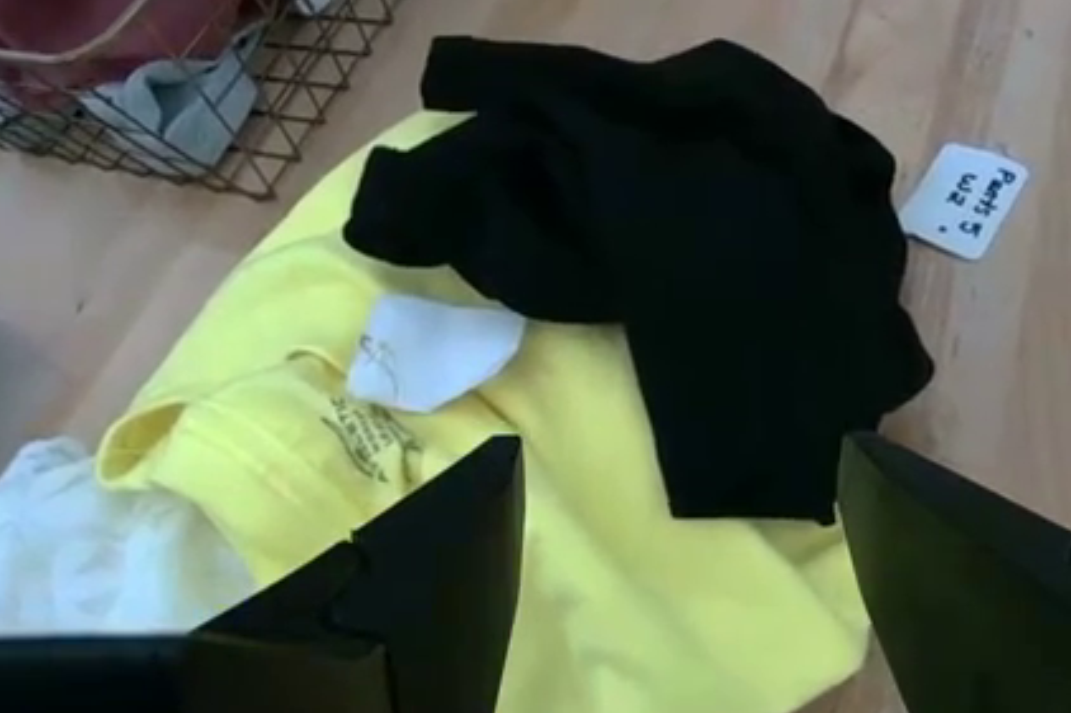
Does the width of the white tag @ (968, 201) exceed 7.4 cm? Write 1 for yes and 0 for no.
0
